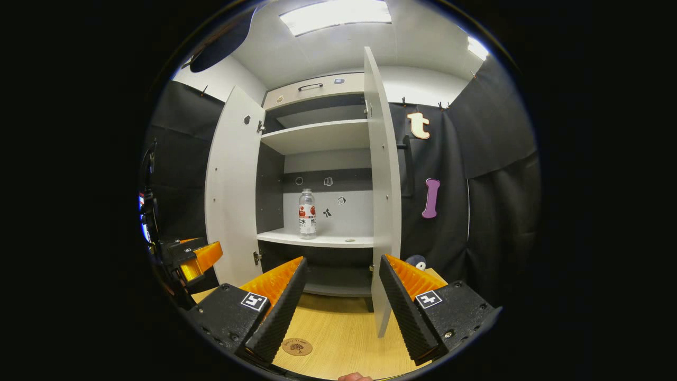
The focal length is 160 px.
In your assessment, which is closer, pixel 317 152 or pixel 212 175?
pixel 212 175

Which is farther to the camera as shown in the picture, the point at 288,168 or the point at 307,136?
the point at 288,168

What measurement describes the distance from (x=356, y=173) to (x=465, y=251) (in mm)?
1042

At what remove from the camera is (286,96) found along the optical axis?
576 mm

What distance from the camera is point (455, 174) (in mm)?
880

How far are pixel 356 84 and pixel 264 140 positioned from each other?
20.39 inches

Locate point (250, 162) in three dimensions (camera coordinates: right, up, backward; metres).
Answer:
(-0.385, 0.201, -0.600)

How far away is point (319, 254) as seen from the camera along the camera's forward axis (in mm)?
828

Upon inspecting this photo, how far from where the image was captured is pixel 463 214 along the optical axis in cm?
86.3

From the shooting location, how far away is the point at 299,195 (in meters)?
0.869

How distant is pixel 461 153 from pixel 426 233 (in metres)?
0.746

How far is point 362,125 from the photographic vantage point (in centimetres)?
52.5

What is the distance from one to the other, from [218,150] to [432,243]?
4.250ft

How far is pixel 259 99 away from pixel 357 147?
68.1 centimetres

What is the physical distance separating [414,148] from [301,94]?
81.1 cm

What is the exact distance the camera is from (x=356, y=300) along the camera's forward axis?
1.764 feet

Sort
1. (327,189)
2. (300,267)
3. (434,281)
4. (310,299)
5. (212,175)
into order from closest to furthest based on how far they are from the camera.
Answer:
(434,281)
(300,267)
(212,175)
(310,299)
(327,189)

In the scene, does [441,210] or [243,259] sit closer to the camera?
[243,259]

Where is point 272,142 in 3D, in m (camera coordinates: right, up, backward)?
(-0.325, 0.335, -0.676)

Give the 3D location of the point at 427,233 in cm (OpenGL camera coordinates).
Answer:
(58.8, -22.9, -92.3)

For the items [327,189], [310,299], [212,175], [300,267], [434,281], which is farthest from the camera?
[327,189]

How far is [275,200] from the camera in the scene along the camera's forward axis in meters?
0.808

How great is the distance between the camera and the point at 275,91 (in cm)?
59.8
